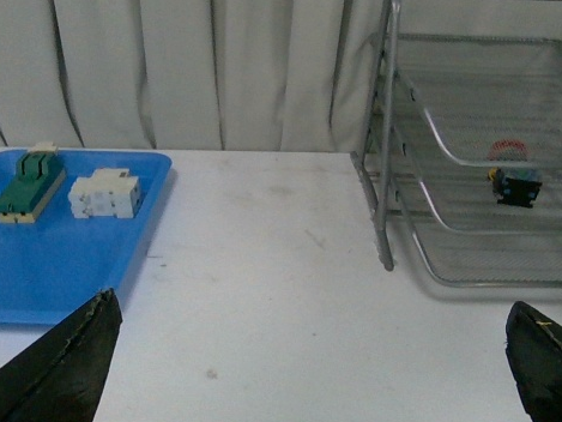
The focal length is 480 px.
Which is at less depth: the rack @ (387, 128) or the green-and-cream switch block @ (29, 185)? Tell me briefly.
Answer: Looks like the rack.
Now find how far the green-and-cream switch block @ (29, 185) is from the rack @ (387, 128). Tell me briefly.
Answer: About 43.3 centimetres.
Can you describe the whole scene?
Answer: A white, slightly marked tabletop has a blue tray on the left holding a white block-like part and a green-and-cream one. On the right stands a grey metal rack with a small dark item on it, and pale curtain-like fabric hangs behind the table. Two dark gripper fingertips poke in at the lower left and lower right.
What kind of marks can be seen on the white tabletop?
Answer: Small scuffs and faint brownish spots
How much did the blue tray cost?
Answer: The photo doesn't show the tray's price, so I can't tell.
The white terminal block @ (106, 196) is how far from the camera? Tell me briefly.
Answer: 55.7 centimetres.
